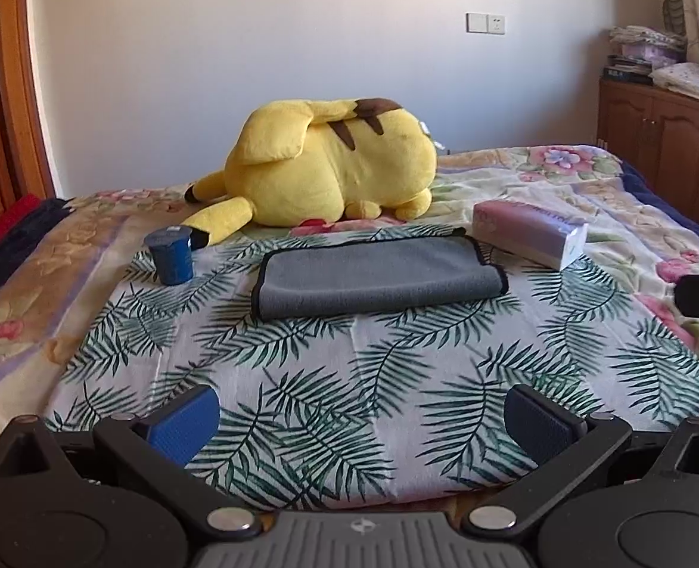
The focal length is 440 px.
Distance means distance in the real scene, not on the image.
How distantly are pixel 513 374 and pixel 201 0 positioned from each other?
1.684 metres

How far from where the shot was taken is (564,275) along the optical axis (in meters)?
0.534

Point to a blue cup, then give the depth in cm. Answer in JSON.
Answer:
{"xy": [173, 254], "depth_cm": 54.0}

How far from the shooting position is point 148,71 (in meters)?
1.478

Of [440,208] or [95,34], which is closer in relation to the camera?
[440,208]

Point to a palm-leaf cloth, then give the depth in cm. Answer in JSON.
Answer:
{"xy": [360, 380], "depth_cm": 38.5}

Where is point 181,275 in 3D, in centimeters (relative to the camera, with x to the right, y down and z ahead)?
(-22.2, -1.2, 55.8)

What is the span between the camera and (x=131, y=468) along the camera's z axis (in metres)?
0.072

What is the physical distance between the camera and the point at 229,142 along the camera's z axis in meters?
1.667

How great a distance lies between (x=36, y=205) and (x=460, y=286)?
0.887 m

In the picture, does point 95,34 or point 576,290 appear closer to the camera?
point 576,290

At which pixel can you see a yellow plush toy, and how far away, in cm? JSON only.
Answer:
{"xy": [325, 170], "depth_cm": 73.1}

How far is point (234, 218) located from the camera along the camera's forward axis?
69.6cm

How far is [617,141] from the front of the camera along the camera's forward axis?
158.6 centimetres

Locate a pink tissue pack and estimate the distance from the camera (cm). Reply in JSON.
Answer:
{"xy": [530, 233], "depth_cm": 55.7}

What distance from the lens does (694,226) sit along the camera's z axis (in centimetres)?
69.6

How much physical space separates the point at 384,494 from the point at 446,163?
34.31 inches

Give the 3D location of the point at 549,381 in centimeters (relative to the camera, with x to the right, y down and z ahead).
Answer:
(17.7, 8.7, 36.1)

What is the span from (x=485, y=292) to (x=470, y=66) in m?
1.452

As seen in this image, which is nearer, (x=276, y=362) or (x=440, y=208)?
(x=276, y=362)

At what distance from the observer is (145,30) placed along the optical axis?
1.392 meters
